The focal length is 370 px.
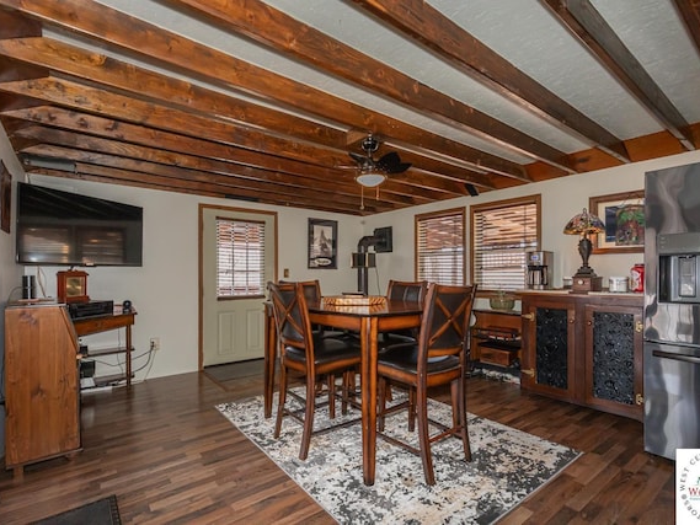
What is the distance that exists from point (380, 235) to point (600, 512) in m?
4.65

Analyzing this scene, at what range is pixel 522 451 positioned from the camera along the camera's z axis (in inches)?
95.9

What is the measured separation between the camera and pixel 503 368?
4.11m

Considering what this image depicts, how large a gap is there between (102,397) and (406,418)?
3.01 metres

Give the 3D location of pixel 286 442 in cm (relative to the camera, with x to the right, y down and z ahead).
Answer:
(-45, 129, 265)

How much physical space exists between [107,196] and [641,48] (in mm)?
4982

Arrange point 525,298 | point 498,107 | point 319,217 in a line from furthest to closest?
point 319,217 → point 525,298 → point 498,107

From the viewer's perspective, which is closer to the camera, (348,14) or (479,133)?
(348,14)

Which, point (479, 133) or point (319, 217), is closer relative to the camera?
point (479, 133)

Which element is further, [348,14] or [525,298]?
[525,298]

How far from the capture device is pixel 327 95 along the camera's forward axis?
2.51m

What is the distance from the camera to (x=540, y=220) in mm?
4079

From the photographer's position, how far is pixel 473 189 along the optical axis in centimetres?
467

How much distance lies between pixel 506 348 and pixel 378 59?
3283 millimetres

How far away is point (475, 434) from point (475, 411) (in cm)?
51

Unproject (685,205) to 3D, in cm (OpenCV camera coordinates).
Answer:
(210, -35, 221)

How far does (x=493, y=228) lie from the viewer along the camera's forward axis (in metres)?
4.56

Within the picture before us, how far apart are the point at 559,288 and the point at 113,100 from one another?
424 centimetres

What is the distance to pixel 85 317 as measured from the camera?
3349 mm

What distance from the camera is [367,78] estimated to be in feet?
6.76

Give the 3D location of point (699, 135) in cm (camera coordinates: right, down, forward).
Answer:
(294, -106, 297)

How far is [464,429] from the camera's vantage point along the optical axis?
228cm

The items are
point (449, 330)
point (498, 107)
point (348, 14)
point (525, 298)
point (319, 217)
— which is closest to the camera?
point (348, 14)
